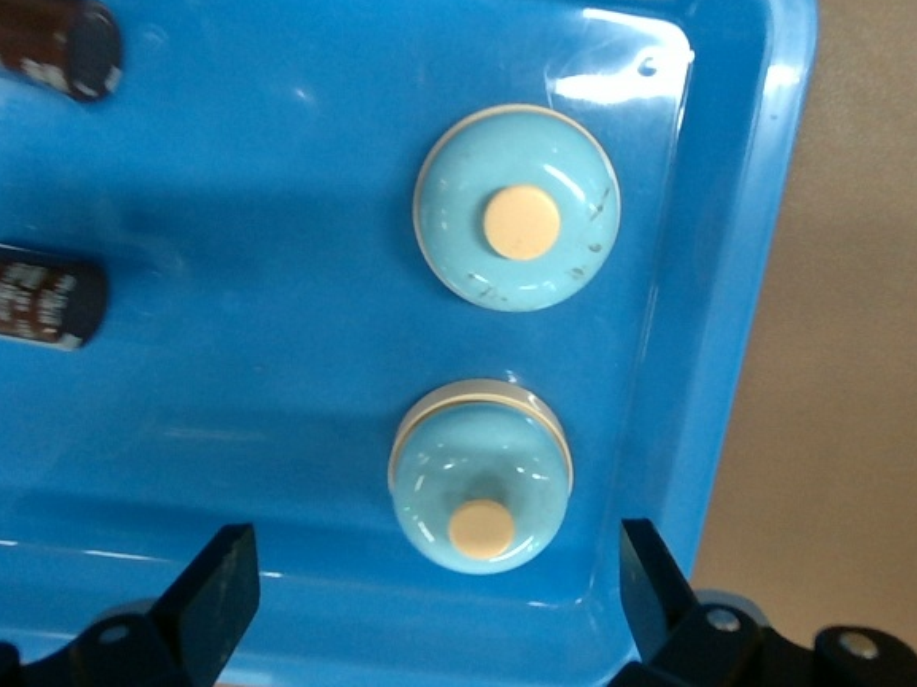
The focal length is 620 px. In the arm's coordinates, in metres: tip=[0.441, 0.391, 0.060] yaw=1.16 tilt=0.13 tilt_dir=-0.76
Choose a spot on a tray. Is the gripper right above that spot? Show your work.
Tray: at (304, 59)
Going straight down, the gripper lands at: (446, 485)
Error right in the image ≈ -0.044 m
Error up in the image ≈ 0.128 m
Image right, in the arm's axes = (cos(yaw), sin(yaw)) = (cos(1.16), sin(1.16)) = (0.399, 0.917)
Image up, in the arm's axes = (-sin(yaw), cos(yaw)) = (-0.917, 0.399)
Move = error right * image right + error up * image up = -0.044 * (0.399, 0.917) + 0.128 * (-0.917, 0.399) = (-0.135, 0.011) m
Target = tip + move = (0.441, 0.391) + (-0.135, 0.011) = (0.306, 0.402) m
Length of the move = sqrt((-0.135)^2 + 0.011^2) = 0.135 m
Lined up (within 0.02 m)? 0.135 >= 0.02, so no
